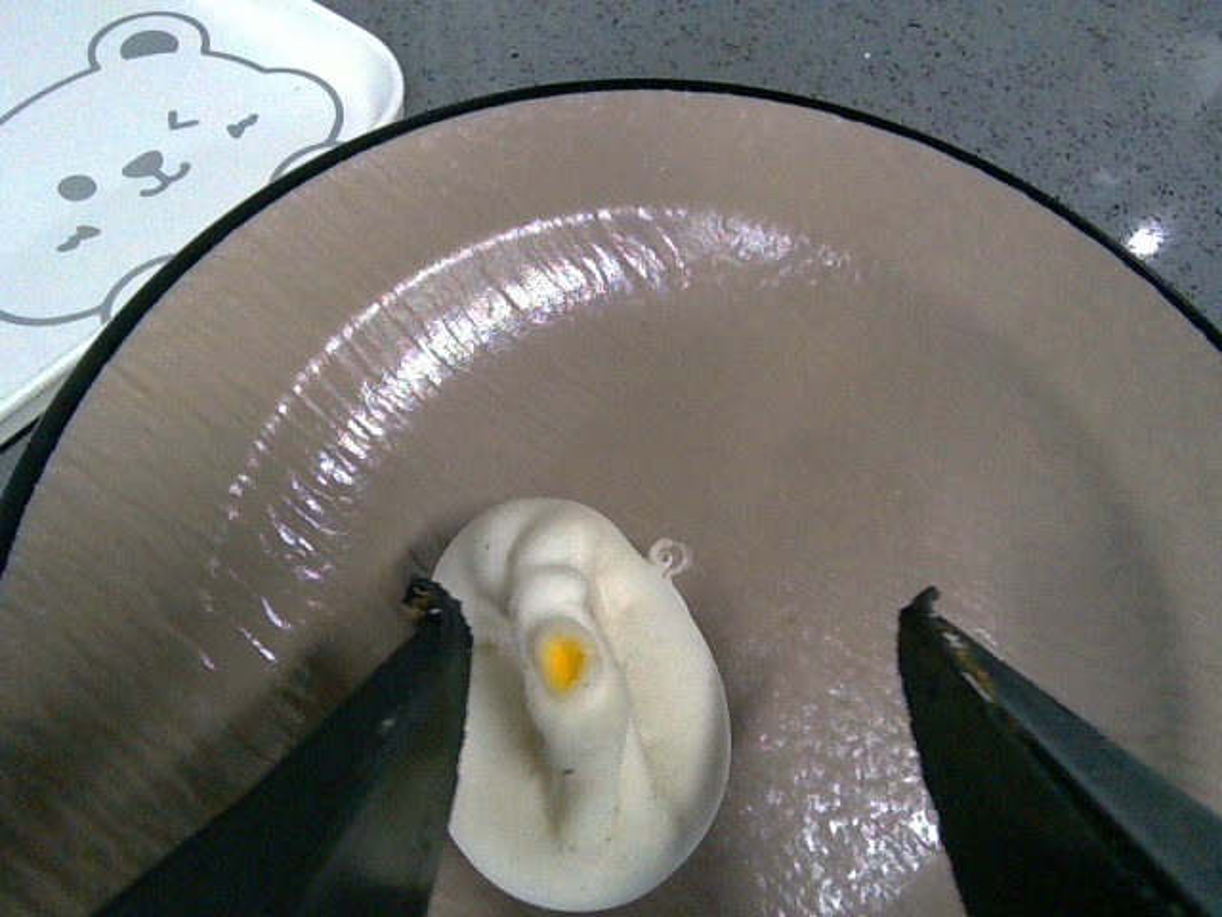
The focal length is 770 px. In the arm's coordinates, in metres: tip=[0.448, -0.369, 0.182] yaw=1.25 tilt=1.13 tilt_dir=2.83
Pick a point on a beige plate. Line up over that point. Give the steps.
Beige plate: at (766, 329)
Where the gripper would land: (668, 668)
Gap right in the picture ≈ 0.025 m
Gap up in the picture ≈ 0.078 m
Picture right, in the arm's axes = (cos(yaw), sin(yaw)) = (cos(1.25), sin(1.25)) = (0.315, 0.949)
Picture up, in the arm's axes = (-sin(yaw), cos(yaw)) = (-0.949, 0.315)
Move = gap right · picture right + gap up · picture up = 0.025 · (0.315, 0.949) + 0.078 · (-0.949, 0.315) = (-0.066, 0.048) m
New position = tip + move = (0.448, -0.369) + (-0.066, 0.048) = (0.382, -0.321) m
Length of the move = √((-0.066)² + 0.048²) = 0.082 m
Lined up before the move (within 0.02 m)? 0.082 ≥ 0.02, so no
